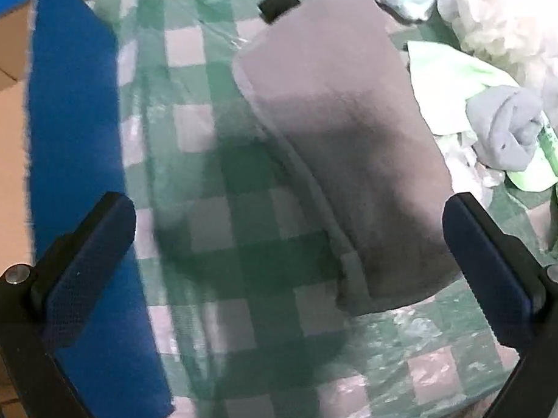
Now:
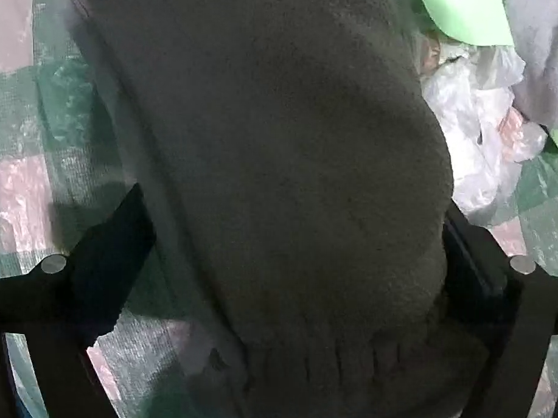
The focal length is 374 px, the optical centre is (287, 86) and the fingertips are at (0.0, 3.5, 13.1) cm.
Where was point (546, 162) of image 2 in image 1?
[510, 194]
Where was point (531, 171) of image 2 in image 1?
[500, 197]
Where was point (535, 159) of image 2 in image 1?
[501, 189]
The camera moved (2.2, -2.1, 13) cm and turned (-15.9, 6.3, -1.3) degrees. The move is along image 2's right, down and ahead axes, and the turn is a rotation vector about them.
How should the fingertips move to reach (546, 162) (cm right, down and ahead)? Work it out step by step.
In image 1: (510, 194)
Lens distortion: noticeable, but triangulation still works here
Without the rotation = (510, 194) rotated by (15.9, -6.3, 1.3) degrees = (449, 88)
Disparity in x = 449 - 546 = -97 px
Pixels from centre = 449 - 287 = 162 px
Depth = (focal length * move right - pixels from centre * move ahead) / disparity = (374 * 2.2 - 162 * 13) / (-97) = (822.8 - 2106) / (-97) = -1283.2 / (-97) = 13.2 cm
Right of the camera ≈ 11.3 cm
Down from the camera ≈ 3.4 cm
From the fingertips = (right, down, depth) - fingertips = (11.3, 3.4, 13.2) - (0.0, 3.5, 13.1) = (11.3, -0.1, 0.1) cm
Between the fingers? no
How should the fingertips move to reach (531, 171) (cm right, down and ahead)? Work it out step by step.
In image 1: (500, 197)
Lens distortion: noticeable, but triangulation still works here
Without the rotation = (500, 197) rotated by (15.9, -6.3, 1.3) degrees = (440, 91)
Disparity in x = 440 - 531 = -91 px
Pixels from centre = 440 - 287 = 153 px
Depth = (focal length * move right - pixels from centre * move ahead) / disparity = (374 * 2.2 - 153 * 13) / (-91) = (822.8 - 1989) / (-91) = -1166.2 / (-91) = 12.8 cm
Right of the camera ≈ 10.1 cm
Down from the camera ≈ 3.5 cm
From the fingertips = (right, down, depth) - fingertips = (10.1, 3.5, 12.8) - (0.0, 3.5, 13.1) = (10.1, 0.0, -0.3) cm
Between the fingers? no
